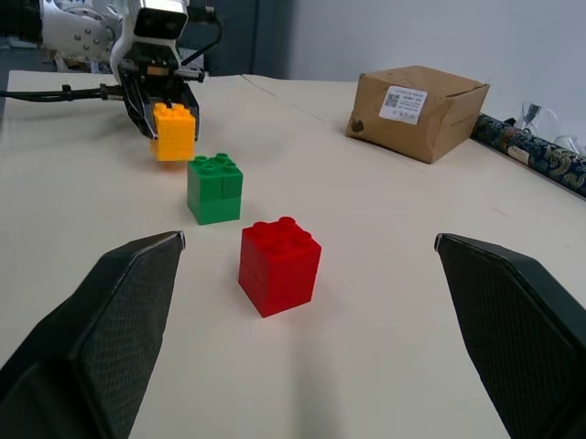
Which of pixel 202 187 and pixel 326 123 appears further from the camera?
pixel 326 123

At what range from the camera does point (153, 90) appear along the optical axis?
33.8 cm

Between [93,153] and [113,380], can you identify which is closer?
[113,380]

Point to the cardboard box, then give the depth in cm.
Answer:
[416, 111], 42.6 cm

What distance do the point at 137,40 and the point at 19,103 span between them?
0.687ft

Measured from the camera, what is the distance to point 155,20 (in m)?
0.302

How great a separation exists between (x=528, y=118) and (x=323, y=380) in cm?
65.4

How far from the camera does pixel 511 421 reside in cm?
6.7

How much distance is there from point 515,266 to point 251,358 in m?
0.122

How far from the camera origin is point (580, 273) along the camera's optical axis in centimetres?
25.9

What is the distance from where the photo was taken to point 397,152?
0.461 m

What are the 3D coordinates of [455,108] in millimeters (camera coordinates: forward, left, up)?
(430, -203, 133)

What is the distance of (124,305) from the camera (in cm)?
6.6

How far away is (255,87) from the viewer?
682mm

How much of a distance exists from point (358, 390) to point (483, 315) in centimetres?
9.4

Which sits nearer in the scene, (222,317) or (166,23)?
(222,317)

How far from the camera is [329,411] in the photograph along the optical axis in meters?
0.145

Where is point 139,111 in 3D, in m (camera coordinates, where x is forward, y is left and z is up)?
(0.310, 0.127, 0.093)
